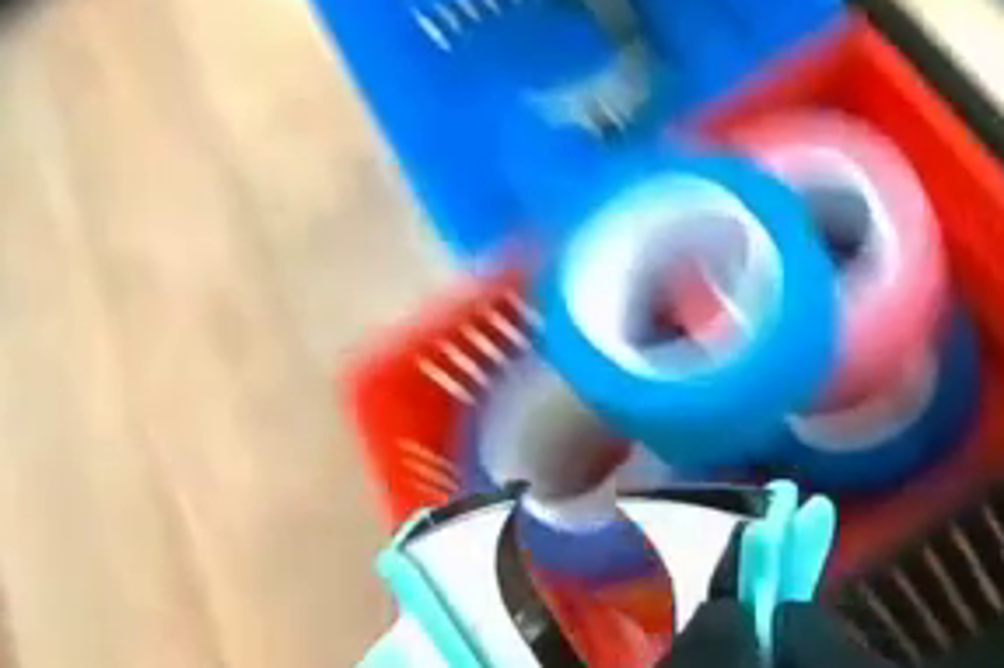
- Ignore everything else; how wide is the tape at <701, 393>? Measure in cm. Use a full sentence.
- To fit around the tape at <701, 393>, the fingers should spread 6.3 cm.
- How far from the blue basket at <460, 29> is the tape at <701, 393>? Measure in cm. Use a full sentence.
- Going straight from the tape at <701, 393> to the blue basket at <460, 29> covers 22.6 cm.
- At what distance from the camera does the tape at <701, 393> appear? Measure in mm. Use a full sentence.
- The camera is separated from the tape at <701, 393> by 217 mm.
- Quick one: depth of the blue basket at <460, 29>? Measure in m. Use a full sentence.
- The distance between the lens and the blue basket at <460, 29> is 0.383 m.
